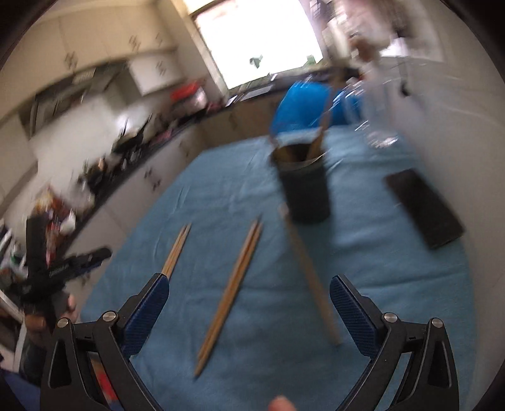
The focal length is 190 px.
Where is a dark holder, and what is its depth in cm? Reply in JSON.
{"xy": [304, 181], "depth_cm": 22.4}
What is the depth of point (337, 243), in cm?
23.3
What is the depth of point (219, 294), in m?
0.24
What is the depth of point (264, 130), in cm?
148.0
